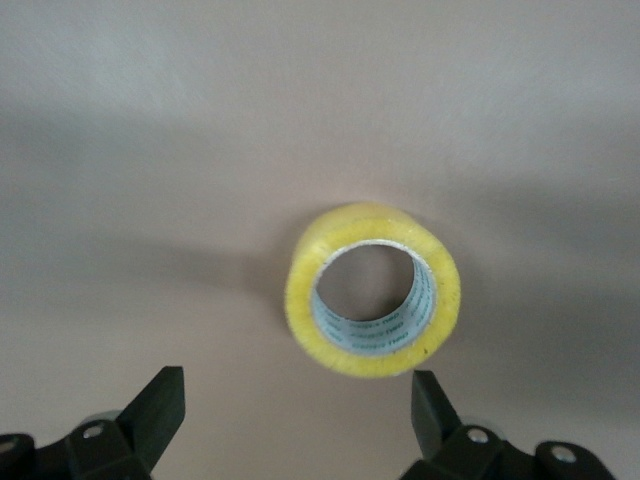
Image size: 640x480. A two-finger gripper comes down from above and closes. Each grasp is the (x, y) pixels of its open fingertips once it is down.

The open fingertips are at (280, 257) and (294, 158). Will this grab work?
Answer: No

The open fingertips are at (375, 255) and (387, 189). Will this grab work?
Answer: Yes

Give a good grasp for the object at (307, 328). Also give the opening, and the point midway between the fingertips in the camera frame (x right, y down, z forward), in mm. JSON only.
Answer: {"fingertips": [[314, 373], [369, 299]], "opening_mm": 66, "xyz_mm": [12, 63, 263]}

